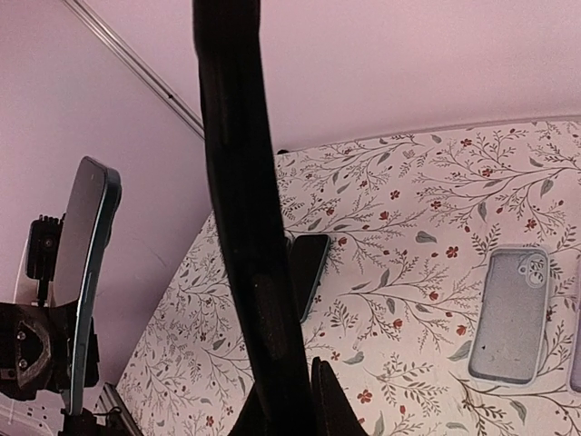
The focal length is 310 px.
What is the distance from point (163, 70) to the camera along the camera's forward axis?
26.70 inches

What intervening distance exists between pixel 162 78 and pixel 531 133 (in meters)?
0.82

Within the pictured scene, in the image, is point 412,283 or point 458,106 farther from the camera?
point 458,106

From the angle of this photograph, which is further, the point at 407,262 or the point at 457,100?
the point at 457,100

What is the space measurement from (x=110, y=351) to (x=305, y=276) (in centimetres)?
58.4

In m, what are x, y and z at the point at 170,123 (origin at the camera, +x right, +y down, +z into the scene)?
(-0.331, -0.255, 0.774)

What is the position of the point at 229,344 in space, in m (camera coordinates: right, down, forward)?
(-0.102, 0.210, 0.472)

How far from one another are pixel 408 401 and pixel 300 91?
1.799 feet

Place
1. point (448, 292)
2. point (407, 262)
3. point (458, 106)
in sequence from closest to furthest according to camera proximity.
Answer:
point (448, 292)
point (407, 262)
point (458, 106)

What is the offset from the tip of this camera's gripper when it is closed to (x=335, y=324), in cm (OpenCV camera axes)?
(5.6, 8.8, 29.2)

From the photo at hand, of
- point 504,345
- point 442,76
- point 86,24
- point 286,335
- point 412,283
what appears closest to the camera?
point 286,335

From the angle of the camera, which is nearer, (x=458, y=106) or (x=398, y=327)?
(x=398, y=327)

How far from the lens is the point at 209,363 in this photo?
0.47 metres

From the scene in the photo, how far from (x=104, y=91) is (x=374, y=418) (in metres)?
0.85

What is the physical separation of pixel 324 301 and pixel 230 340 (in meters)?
0.18

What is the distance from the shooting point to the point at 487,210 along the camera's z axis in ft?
1.12

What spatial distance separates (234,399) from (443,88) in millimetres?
576

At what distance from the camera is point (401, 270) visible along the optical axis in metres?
0.38

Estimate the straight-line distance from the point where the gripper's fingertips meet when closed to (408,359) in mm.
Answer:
263

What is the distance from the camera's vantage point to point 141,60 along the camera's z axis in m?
0.67

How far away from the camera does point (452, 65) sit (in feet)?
1.26

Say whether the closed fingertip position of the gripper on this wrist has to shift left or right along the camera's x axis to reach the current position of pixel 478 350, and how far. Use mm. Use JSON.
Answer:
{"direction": "right", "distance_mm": 190}

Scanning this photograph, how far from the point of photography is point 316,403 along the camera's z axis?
0.07 metres

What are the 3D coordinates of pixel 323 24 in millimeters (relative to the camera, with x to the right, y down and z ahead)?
(51, -306, 428)

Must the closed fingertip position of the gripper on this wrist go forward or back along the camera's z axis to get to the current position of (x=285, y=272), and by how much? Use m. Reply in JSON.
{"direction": "back", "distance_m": 0.041}

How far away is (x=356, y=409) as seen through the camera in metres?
0.30

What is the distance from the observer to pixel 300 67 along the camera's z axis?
0.53 metres
